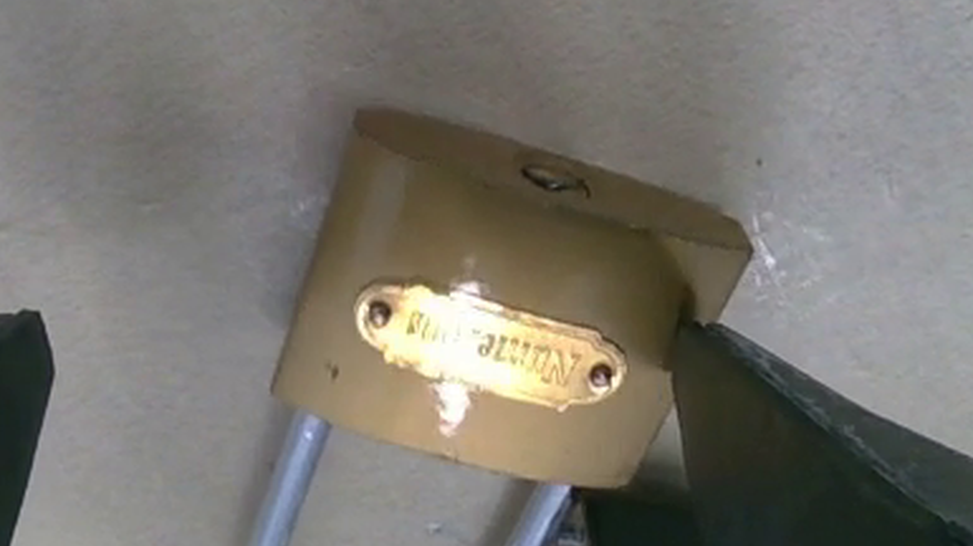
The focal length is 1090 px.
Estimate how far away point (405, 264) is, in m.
0.138
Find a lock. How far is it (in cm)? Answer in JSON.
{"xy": [514, 269], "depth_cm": 13.8}
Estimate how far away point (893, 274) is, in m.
0.159
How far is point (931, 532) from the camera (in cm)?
7.9
